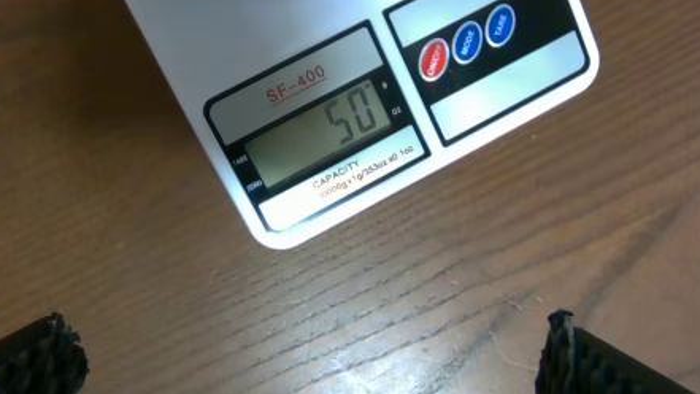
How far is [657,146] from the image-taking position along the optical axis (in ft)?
0.765

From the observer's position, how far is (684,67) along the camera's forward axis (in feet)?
0.766

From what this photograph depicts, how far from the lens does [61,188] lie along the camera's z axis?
0.616 feet

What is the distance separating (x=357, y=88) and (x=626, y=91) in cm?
12.4

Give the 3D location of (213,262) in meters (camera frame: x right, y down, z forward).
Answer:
(-0.054, 0.026, 0.201)

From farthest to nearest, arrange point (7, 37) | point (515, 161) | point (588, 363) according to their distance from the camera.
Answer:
point (515, 161), point (7, 37), point (588, 363)

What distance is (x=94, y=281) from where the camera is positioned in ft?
0.631

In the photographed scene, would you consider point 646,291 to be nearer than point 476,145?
No

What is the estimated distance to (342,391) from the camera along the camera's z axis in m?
0.214

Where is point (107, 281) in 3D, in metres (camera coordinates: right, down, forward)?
(-0.094, 0.033, 0.193)

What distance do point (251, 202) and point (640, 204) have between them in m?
0.169

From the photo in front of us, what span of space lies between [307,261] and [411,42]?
9.3 centimetres

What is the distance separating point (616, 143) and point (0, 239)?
9.98 inches

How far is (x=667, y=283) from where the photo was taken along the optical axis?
0.781 feet

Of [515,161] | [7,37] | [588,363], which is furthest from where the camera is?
[515,161]

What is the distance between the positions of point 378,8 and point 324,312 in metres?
0.119

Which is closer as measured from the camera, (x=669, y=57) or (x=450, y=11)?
(x=450, y=11)

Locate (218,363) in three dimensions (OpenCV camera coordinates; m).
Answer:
(-0.052, 0.065, 0.203)

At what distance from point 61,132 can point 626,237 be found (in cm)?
23.8

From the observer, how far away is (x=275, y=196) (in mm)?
187

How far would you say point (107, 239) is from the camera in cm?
19.2

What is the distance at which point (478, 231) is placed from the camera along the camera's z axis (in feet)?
0.723

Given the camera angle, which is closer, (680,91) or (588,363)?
(588,363)
